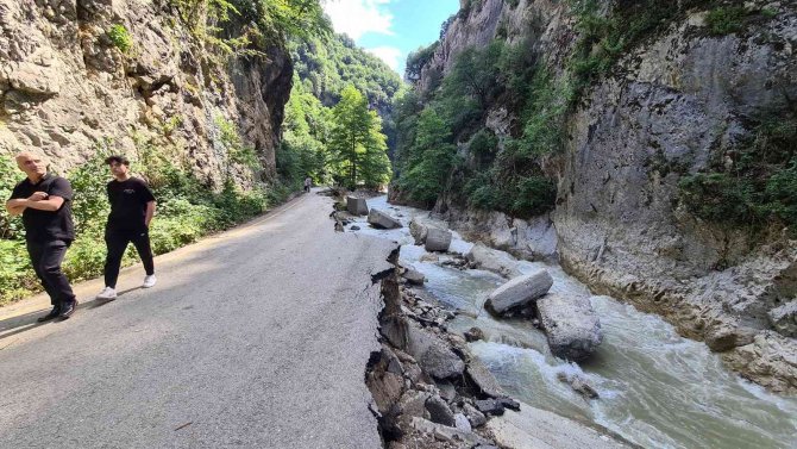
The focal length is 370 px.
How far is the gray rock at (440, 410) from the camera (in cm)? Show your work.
Edge pixels: (433, 395), (446, 425)
Physical span: about 34.5 cm
Apparent span = sqrt((446 - 433)^2 + (425 - 395)^2) = 33 px
Depth = focal length * physical span / apparent span = 370 * 34.5 / 33 = 386.8 cm
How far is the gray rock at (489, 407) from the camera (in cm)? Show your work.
Edge pixels: (474, 404), (504, 408)
Physical span: about 39.3 cm
Apparent span = sqrt((504 - 474)^2 + (408 - 404)^2) = 30 px
Depth = focal length * physical span / apparent span = 370 * 39.3 / 30 = 484.7 cm
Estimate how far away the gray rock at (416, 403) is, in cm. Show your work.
Edge pixels: (400, 414), (429, 393)
Physical span: about 35.6 cm
Apparent span = sqrt((429 - 400)^2 + (414 - 393)^2) = 36 px
Depth = focal length * physical span / apparent span = 370 * 35.6 / 36 = 365.9 cm
